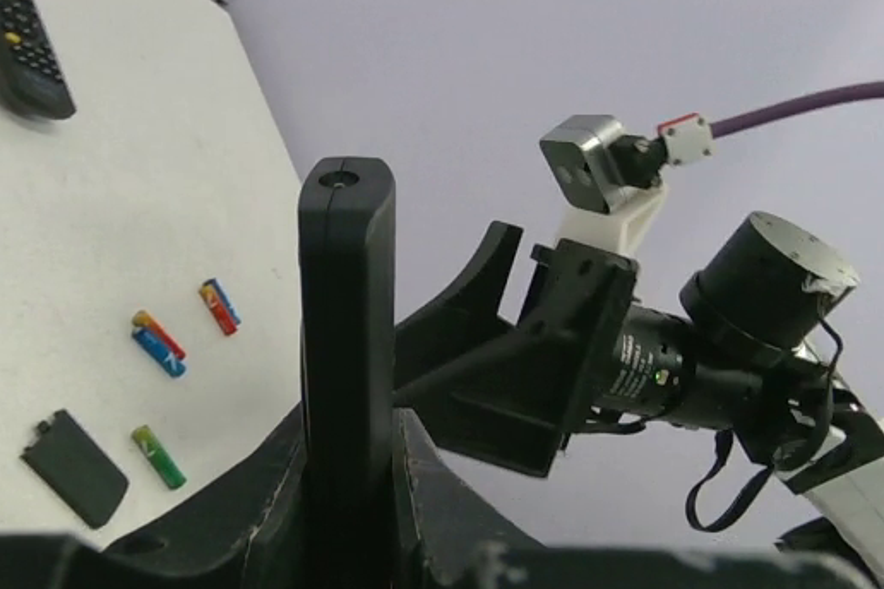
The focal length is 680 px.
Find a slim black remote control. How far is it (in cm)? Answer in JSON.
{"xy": [16, 50], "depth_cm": 40.3}
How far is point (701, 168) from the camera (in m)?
0.75
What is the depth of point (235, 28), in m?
0.88
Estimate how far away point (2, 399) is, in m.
0.33
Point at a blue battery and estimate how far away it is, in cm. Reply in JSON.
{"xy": [141, 334], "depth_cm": 43.4}
